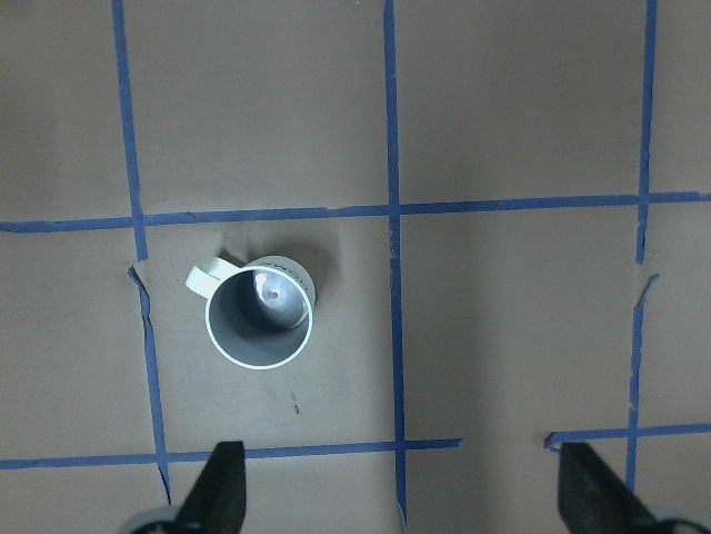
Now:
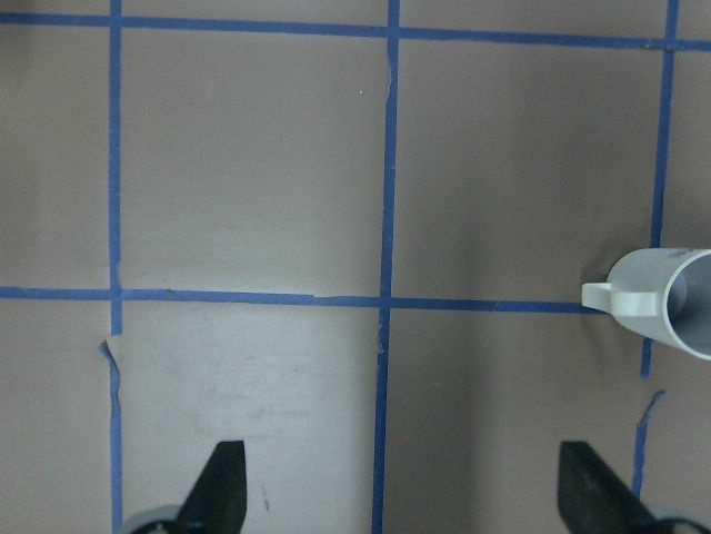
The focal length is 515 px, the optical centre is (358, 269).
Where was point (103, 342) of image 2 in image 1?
[131, 267]
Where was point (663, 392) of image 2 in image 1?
[658, 275]
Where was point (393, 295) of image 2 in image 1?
[401, 202]
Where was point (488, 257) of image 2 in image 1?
[488, 159]
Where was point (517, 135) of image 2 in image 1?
[509, 38]
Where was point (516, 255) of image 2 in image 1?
[514, 155]
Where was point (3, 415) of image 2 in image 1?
[42, 344]
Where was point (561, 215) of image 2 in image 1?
[555, 114]
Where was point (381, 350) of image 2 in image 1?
[393, 256]
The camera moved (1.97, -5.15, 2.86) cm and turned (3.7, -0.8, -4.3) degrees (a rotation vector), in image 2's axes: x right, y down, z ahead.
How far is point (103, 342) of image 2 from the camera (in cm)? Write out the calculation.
Match in image 1: (131, 267)
Lens distortion: small
With the camera's turn undone = (131, 267) rotated by (-3.7, 0.8, 4.3) degrees = (139, 283)
Parallax in y = 283 − 342 = -59 px
Pixels from centre = 283 − 269 = 14 px
Depth = (focal length × move down − pixels from centre × move ahead) ÷ parallax = (515 × (-5.15) − 14 × 2.86) ÷ (-59) = (-2652.25 − 40.04) ÷ (-59) = -2692.29 ÷ (-59) = 45.6 cm
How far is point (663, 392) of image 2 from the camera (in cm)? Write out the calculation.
Match in image 1: (658, 275)
Lens distortion: small
With the camera's turn undone = (658, 275) rotated by (-3.7, 0.8, 4.3) degrees = (666, 332)
Parallax in y = 332 − 392 = -60 px
Pixels from centre = 332 − 269 = 63 px
Depth = (focal length × move down − pixels from centre × move ahead) ÷ parallax = (515 × (-5.15) − 63 × 2.86) ÷ (-60) = (-2652.25 − 180.18) ÷ (-60) = -2832.43 ÷ (-60) = 47.2 cm
